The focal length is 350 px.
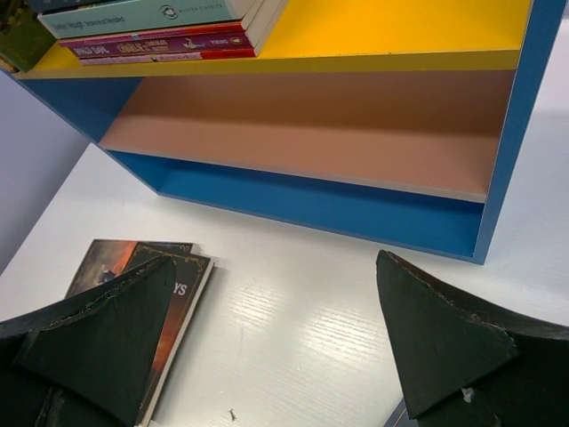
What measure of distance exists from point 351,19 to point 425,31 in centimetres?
4.8

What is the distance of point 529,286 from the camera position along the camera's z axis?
0.347m

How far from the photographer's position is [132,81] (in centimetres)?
51.6

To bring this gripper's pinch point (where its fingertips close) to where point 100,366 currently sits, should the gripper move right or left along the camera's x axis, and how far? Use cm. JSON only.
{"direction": "left", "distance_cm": 4.3}

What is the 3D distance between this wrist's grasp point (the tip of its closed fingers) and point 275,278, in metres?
0.312

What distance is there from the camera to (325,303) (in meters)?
0.415

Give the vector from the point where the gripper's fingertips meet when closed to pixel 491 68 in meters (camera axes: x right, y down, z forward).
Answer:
(0.106, -0.092, 0.022)

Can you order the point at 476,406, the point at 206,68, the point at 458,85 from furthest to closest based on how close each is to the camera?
1. the point at 458,85
2. the point at 206,68
3. the point at 476,406

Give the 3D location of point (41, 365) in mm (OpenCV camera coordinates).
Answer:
(-49, 30, 70)

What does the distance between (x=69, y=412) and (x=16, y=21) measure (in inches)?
16.38

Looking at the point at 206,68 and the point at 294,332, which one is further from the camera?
the point at 294,332

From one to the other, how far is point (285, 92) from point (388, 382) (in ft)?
1.076

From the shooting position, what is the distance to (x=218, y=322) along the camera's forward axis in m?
0.453

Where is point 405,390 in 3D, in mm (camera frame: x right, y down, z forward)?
(39, 56, 112)

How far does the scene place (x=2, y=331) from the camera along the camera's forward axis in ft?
0.235

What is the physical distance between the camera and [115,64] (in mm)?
294

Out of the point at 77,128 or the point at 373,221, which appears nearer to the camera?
the point at 373,221

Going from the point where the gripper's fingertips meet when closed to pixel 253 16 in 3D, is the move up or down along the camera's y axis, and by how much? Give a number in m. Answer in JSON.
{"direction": "up", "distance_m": 0.142}

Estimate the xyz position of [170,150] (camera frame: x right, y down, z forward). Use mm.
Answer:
(-141, -80, 428)

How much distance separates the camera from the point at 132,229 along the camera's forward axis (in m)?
0.592

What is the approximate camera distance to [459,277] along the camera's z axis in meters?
0.376

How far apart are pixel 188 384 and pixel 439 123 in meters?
0.403

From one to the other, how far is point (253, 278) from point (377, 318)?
0.547ft

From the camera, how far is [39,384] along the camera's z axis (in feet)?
0.228

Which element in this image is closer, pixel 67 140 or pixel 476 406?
pixel 476 406

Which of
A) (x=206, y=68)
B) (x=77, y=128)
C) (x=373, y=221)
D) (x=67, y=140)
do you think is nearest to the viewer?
(x=206, y=68)

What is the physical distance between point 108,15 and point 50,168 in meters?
0.627
